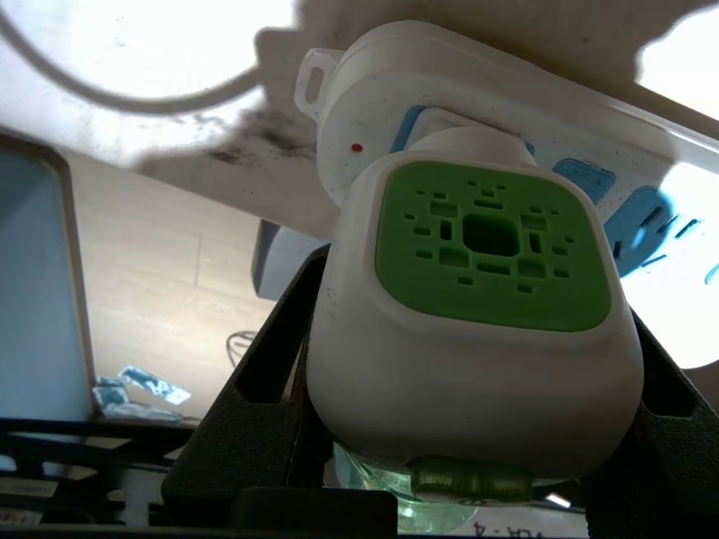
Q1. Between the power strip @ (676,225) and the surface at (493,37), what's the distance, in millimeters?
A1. 84 mm

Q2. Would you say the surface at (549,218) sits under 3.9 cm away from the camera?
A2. No

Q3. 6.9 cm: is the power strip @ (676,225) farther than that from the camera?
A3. Yes

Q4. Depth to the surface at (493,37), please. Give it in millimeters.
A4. 133 mm

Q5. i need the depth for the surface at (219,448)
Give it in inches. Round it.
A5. 3 in

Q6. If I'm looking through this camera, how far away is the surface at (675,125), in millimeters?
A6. 138 mm

